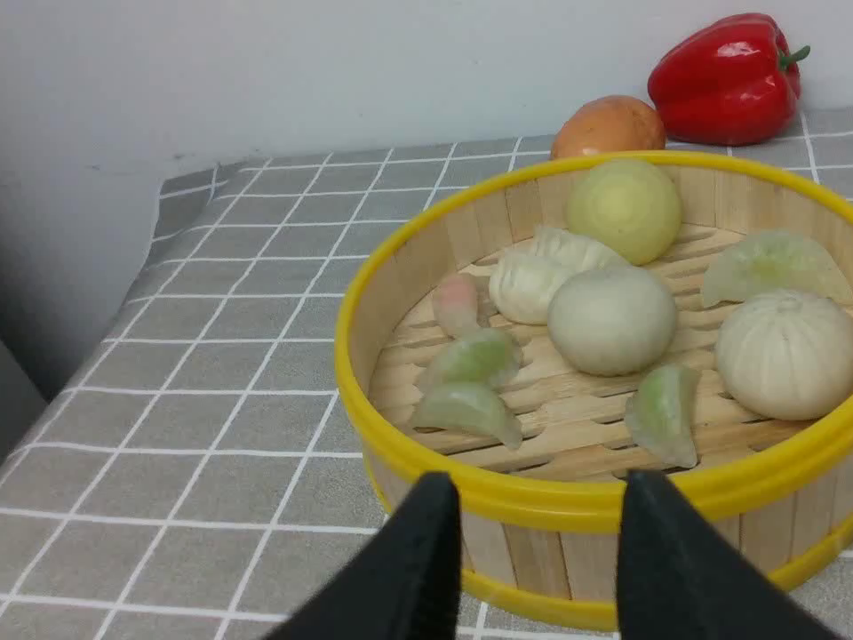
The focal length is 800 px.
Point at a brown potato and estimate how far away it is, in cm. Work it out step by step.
Position in the image: (608, 129)
Endpoints: (560, 129), (661, 120)
Apparent size = sqrt((661 - 560)^2 + (129 - 120)^2) = 101 px
Physical size: about 5.9 cm
Distance = focal length * physical size / apparent size = 800 * 5.9 / 101 = 46.7 cm
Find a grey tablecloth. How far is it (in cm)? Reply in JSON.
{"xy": [218, 373], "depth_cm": 40.5}
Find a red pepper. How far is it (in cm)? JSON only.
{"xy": [723, 81], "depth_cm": 47.9}
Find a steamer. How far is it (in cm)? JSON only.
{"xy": [839, 498], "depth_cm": 25.5}
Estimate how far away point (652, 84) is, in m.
0.511
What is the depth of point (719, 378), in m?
0.329
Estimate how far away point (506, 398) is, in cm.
33.9
